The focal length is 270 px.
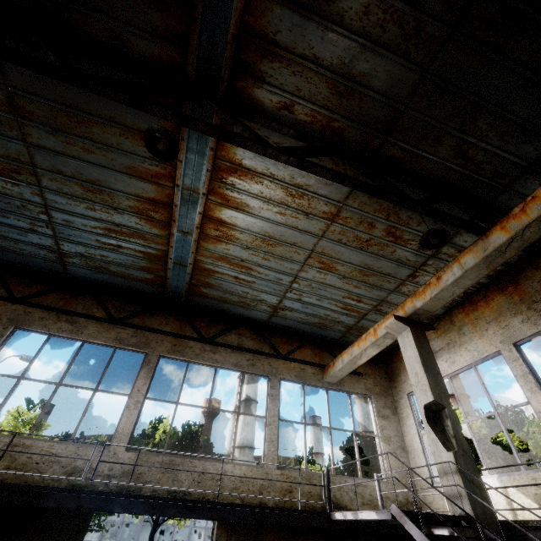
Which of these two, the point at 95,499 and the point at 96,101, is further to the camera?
the point at 96,101

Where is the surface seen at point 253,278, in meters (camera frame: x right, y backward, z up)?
(-0.57, -8.88, -0.26)

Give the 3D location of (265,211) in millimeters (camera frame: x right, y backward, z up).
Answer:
(-142, -6992, 1519)

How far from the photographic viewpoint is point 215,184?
6.55m

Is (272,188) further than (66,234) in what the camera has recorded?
No

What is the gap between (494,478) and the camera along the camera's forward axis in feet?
22.0

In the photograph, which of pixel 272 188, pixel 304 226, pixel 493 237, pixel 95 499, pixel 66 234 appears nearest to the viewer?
pixel 95 499

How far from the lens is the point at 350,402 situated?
32.2 ft

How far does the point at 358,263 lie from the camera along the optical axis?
26.4 feet

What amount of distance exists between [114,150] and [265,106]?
3.50 metres

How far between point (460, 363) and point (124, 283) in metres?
11.2

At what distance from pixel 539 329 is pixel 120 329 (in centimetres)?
1165

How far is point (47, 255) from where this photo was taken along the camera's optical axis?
28.0 ft

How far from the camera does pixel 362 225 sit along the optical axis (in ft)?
23.2

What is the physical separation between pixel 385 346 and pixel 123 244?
8.31 m

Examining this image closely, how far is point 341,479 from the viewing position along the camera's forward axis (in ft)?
26.4

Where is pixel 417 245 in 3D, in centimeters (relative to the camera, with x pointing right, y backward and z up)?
(402, -741, 68)

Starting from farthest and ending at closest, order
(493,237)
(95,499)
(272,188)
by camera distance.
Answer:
(272,188)
(493,237)
(95,499)

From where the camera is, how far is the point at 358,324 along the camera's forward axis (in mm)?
10281

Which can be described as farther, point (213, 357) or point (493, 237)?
point (213, 357)

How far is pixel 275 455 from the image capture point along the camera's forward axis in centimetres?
789

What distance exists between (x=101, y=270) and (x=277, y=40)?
8.25m

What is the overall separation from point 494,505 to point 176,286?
10.5 meters
